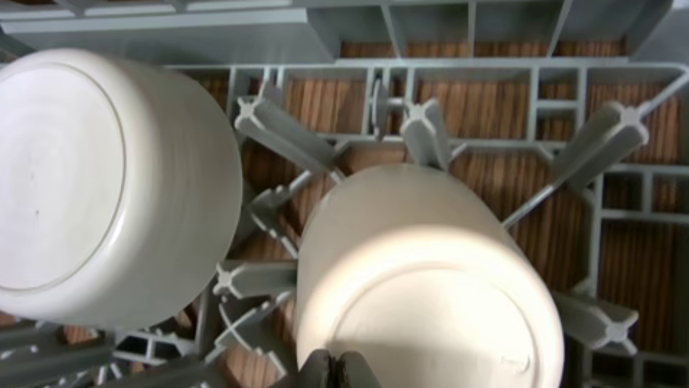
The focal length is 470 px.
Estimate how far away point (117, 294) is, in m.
0.169
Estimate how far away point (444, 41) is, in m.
0.209
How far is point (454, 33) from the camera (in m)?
0.198
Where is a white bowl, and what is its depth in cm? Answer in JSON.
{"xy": [90, 189], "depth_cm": 15.9}
